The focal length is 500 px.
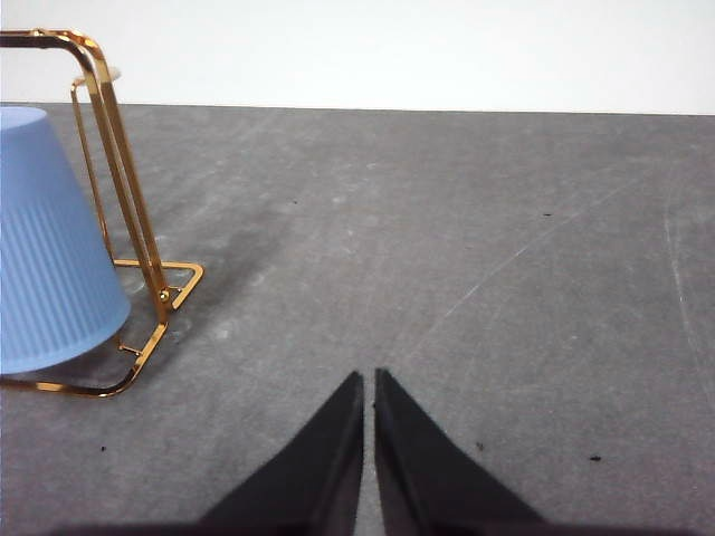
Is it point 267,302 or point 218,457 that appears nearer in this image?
point 218,457

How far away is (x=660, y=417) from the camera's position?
10.10 inches

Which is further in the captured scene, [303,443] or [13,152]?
[13,152]

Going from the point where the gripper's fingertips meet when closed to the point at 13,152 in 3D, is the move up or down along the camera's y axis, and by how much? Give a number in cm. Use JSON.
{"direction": "up", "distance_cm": 7.8}

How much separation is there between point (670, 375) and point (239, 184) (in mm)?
399

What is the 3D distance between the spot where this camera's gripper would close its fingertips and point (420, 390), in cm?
16.0

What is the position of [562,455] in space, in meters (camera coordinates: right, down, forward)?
(0.093, 0.089, 0.240)

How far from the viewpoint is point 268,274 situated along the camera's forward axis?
0.374 metres

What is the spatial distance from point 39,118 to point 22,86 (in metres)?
0.709

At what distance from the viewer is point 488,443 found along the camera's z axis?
0.809 ft

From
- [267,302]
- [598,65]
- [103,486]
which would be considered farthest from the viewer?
[598,65]

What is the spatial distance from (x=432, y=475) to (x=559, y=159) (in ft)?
1.715

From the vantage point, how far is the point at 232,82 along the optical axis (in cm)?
71.8

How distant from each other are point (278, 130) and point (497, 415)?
49.0cm

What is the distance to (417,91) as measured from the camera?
68.3cm

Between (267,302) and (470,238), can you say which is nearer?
(267,302)

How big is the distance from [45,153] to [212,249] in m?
0.184

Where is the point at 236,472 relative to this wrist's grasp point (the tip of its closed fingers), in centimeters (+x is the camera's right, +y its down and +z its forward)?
(-6.2, 6.7, 11.4)

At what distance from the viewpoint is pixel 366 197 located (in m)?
0.477

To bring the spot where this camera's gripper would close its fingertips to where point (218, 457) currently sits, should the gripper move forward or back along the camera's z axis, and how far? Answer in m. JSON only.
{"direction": "forward", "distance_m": 0.122}

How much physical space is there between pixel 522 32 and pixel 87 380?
601 mm

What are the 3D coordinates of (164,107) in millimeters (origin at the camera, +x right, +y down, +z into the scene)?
(-293, -231, 735)

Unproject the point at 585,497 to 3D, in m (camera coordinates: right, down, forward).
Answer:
(0.096, 0.102, 0.222)

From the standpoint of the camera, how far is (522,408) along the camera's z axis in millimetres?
264

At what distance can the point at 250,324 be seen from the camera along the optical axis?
0.326 m

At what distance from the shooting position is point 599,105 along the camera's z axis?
2.146 ft

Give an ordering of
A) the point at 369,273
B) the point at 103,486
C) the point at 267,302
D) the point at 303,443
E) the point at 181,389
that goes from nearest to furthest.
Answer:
the point at 303,443 < the point at 103,486 < the point at 181,389 < the point at 267,302 < the point at 369,273
